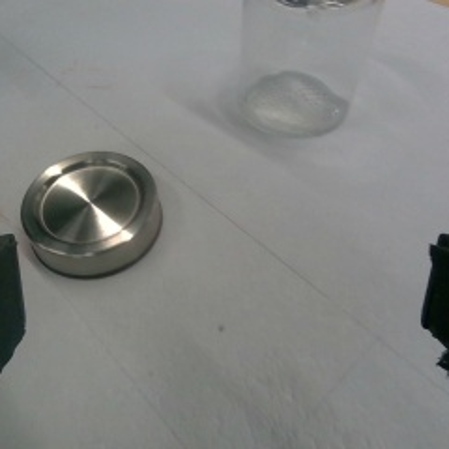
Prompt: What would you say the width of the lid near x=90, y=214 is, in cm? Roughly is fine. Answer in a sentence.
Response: To grasp the lid near x=90, y=214, the gripper must open about 7cm.

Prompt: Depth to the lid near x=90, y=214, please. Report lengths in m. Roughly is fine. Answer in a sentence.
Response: In this image, the depth of the lid near x=90, y=214 is roughly 0.21m.

